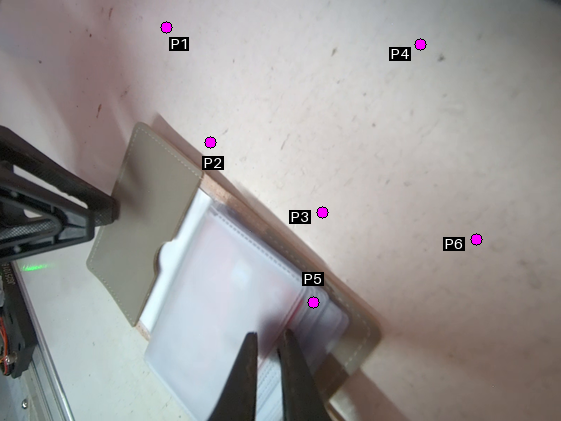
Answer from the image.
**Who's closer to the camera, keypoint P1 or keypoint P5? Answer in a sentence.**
Of keypoint P1 and keypoint P5, the lower depth value goes to keypoint P5.

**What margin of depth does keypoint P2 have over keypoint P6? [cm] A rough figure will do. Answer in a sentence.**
The distance from the camera to keypoint P2 exceeds that to keypoint P6 by 5 cm.

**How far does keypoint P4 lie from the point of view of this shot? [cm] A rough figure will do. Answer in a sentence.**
Along the camera's viewing axis, keypoint P4 is 8 cm out.

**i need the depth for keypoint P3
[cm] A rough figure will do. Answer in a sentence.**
The distance between the lens and keypoint P3 is 9 cm.

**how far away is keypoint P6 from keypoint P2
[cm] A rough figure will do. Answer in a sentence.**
distance from keypoint P2 to keypoint P6 is roughly 11 cm

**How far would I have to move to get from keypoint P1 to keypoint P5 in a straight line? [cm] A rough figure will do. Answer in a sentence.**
In the real scene, keypoint P1 and keypoint P5 are separated by 16 cm, point to point.

